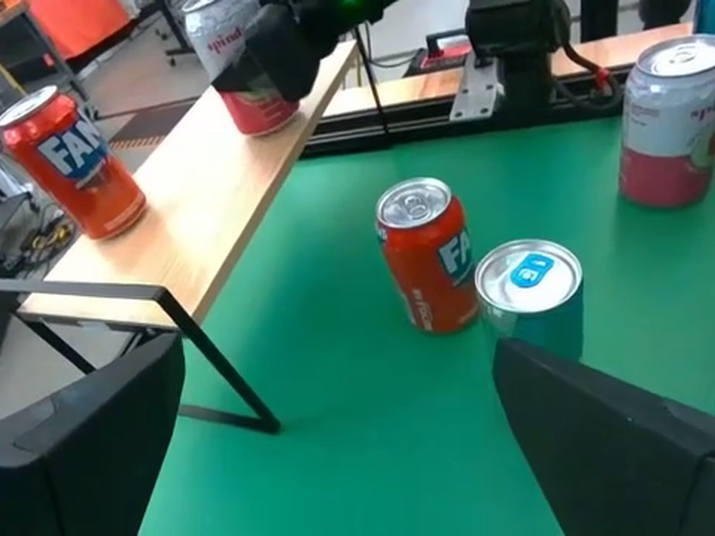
- Turn the photo upside down with a half-turn. Is the red can at (x=55, y=142) then to the right or left of the blue-topped can at (x=528, y=274)?
Options: left | right
- right
- Project the centers of the red can at (x=55, y=142) and the blue-topped can at (x=528, y=274) onto the image's horizontal axis. Which end of the resulting interval, right or left, comes from the blue-topped can at (x=528, y=274)?
Options: left | right
- right
- In top-left-origin pixel coordinates, is the y of the red can at (x=55, y=142) minus the y of the blue-topped can at (x=528, y=274) positive or negative?
Options: positive | negative
- negative
- When handing tools across in bottom-to-top image order, which of the blue-topped can at (x=528, y=274) or the red can at (x=55, y=142) passes over last?
Options: the red can | the blue-topped can
- the red can
